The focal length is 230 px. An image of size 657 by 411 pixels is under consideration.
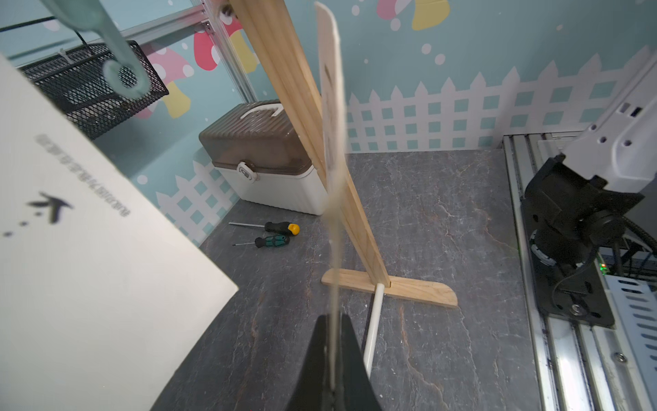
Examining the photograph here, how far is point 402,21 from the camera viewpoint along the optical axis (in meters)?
0.491

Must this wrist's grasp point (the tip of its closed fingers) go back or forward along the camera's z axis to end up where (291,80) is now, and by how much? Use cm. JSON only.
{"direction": "forward", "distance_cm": 5.9}

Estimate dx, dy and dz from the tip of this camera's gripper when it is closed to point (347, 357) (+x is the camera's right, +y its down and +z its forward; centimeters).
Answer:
(0.5, -0.5, -2.5)

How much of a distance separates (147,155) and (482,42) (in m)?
0.778

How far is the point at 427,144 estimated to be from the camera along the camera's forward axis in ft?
2.145

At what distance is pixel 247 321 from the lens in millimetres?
426

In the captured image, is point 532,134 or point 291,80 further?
point 532,134

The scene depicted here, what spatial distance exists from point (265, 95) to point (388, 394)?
78.8 centimetres

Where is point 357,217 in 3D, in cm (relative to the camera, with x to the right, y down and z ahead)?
(2.9, 1.9, 25.8)

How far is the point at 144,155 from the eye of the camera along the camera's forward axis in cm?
54.5

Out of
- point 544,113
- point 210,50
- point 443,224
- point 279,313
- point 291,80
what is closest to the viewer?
point 291,80

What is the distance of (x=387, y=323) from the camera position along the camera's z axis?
13.94 inches

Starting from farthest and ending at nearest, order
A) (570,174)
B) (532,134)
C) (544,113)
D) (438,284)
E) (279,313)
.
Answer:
1. (532,134)
2. (544,113)
3. (279,313)
4. (438,284)
5. (570,174)

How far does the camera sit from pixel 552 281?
320 millimetres

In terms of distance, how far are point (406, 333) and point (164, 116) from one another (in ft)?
2.274

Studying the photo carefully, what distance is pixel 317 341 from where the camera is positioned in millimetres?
78

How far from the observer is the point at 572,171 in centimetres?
26.4

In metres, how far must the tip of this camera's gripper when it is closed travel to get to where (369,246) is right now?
0.213

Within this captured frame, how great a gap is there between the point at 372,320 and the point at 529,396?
18.7 centimetres

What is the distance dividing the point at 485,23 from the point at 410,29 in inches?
5.52

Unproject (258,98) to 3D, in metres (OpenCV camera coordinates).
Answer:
(-0.250, -0.324, 0.782)

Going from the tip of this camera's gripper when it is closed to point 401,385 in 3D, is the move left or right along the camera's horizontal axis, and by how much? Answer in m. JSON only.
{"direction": "right", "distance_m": 0.090}

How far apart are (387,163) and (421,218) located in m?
0.205

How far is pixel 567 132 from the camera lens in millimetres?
511

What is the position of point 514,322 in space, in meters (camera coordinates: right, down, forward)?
(0.245, 0.155, 0.308)

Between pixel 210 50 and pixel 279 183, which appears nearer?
pixel 279 183

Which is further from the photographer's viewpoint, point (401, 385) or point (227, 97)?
point (227, 97)
